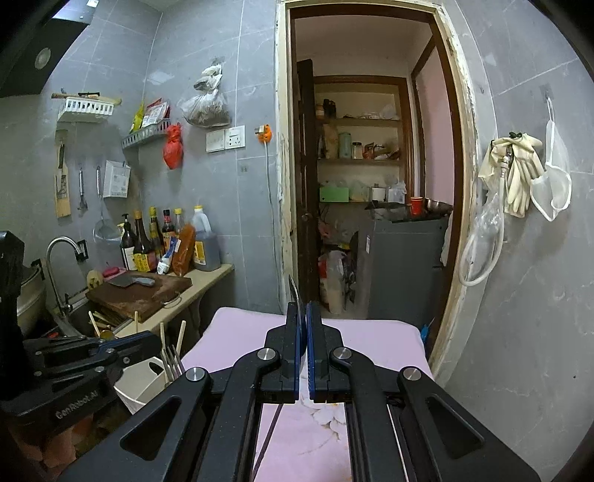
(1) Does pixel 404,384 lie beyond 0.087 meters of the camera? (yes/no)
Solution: No
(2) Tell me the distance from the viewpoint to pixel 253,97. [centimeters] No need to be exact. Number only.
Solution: 70
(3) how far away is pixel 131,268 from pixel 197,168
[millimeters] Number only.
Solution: 506
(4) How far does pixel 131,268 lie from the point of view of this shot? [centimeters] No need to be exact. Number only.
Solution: 77
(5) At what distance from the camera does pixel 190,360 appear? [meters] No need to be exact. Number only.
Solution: 0.38
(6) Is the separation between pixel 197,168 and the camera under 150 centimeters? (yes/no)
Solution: Yes
